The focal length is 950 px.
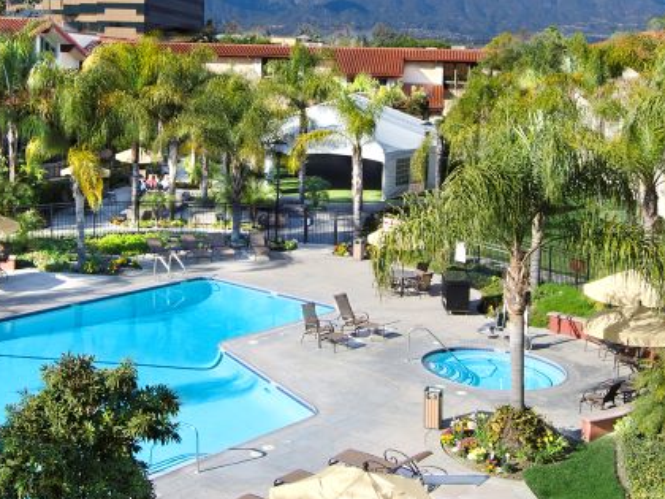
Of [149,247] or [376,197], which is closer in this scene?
[149,247]

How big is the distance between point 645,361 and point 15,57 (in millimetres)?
25307

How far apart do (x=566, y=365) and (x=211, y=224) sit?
16951 millimetres

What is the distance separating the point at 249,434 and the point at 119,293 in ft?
29.8

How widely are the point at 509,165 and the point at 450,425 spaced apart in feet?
16.8

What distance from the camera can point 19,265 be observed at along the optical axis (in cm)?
2792

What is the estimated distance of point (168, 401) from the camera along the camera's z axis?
9.19 metres

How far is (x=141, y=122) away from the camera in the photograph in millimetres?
29994

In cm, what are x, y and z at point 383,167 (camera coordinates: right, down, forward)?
(203, -332, 3808)

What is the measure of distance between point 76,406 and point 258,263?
2128cm

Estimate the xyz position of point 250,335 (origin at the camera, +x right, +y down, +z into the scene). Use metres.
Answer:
(-1.98, 2.02, 23.11)

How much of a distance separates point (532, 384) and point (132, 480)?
13577 millimetres

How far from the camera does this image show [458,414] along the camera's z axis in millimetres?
18284

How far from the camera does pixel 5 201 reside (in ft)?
106

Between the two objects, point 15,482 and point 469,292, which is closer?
point 15,482

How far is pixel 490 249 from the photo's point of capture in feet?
56.2

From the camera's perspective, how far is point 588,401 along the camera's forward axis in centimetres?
1874

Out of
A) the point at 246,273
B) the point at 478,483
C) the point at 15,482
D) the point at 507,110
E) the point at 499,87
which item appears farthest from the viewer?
the point at 499,87

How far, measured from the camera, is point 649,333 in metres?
19.0

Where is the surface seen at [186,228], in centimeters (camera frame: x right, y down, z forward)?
(-529, -76, 3406)

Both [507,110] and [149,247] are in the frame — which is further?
[149,247]

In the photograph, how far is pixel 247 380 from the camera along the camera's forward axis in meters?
20.7

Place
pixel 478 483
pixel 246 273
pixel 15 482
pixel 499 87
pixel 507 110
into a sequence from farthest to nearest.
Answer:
pixel 499 87, pixel 246 273, pixel 507 110, pixel 478 483, pixel 15 482
